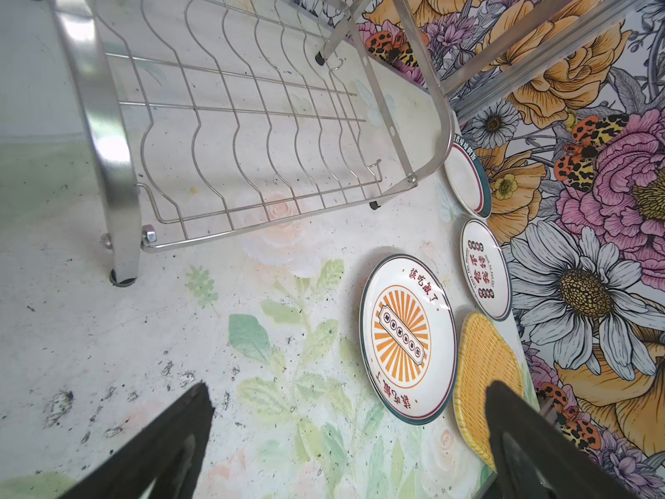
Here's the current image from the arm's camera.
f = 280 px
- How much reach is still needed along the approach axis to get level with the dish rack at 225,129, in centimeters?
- 25.5 cm.
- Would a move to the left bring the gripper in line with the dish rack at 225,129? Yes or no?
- Yes.
